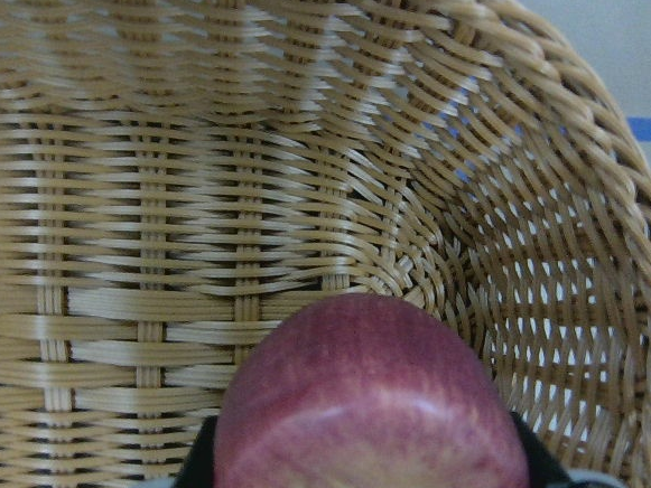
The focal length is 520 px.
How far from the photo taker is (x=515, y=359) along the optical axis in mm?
196

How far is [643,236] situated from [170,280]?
0.15 meters

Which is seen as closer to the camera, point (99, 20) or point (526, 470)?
point (526, 470)

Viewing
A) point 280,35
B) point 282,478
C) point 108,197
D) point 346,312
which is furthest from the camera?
point 108,197

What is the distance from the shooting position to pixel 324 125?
0.19 m

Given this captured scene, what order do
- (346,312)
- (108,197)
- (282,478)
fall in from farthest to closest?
(108,197), (346,312), (282,478)

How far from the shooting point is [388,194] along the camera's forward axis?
0.20 m

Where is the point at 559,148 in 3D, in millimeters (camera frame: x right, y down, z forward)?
(70, -29, 157)

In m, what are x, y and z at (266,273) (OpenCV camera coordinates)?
(-0.022, 0.011, 0.189)

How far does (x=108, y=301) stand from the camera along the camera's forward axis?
0.604ft

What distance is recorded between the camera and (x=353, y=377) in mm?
117

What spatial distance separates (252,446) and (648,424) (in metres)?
0.12

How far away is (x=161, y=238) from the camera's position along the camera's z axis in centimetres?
18.5

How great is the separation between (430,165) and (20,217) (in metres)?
0.14

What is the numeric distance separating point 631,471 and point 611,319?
46mm

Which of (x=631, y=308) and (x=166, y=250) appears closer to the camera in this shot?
(x=631, y=308)

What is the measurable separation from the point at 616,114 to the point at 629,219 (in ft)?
0.10

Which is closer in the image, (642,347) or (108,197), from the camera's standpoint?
(642,347)

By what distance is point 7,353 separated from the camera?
0.18 metres

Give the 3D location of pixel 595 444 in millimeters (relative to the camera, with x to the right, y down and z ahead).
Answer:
(87, 65, 168)

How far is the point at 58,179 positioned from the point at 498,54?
0.15 meters

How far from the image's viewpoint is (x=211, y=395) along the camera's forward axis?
189mm

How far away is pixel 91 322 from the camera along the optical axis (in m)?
0.18
